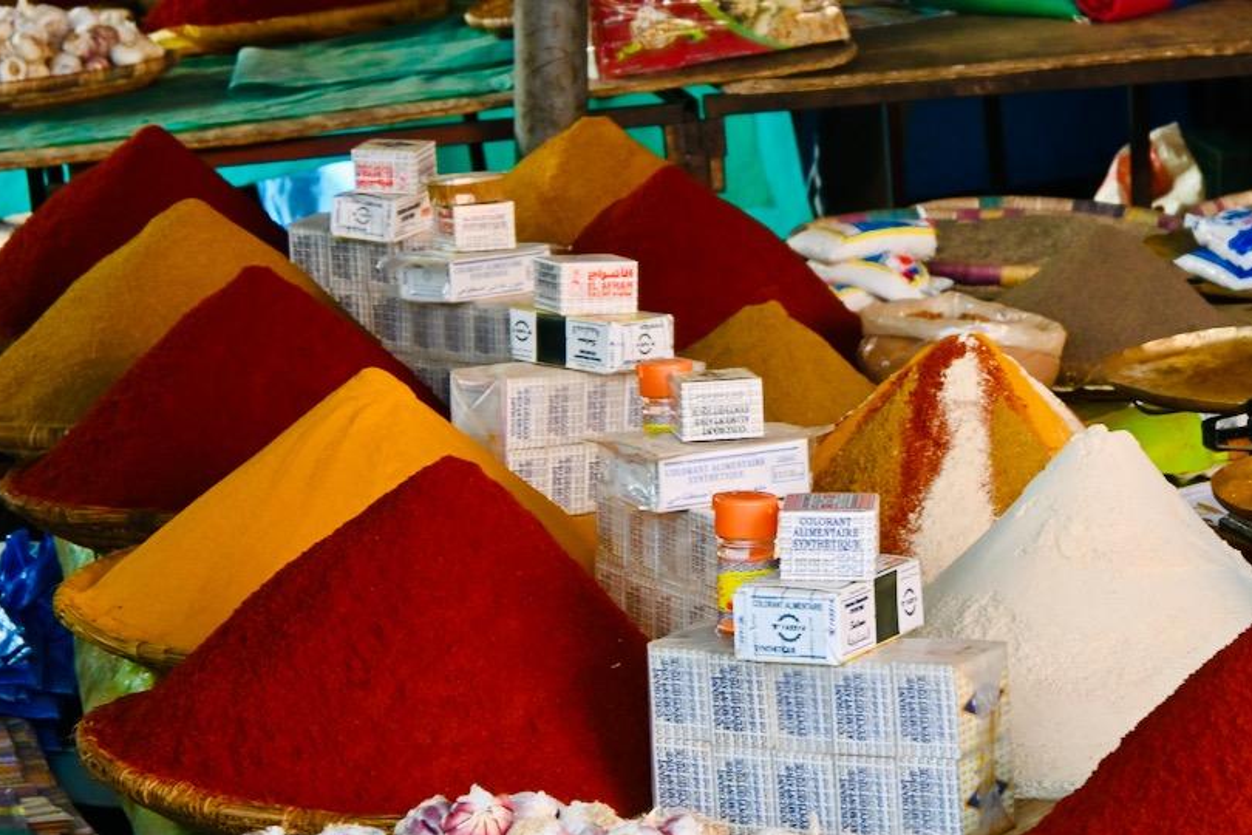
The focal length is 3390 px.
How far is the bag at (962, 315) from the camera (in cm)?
370.0
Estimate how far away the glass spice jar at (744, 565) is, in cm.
248.0
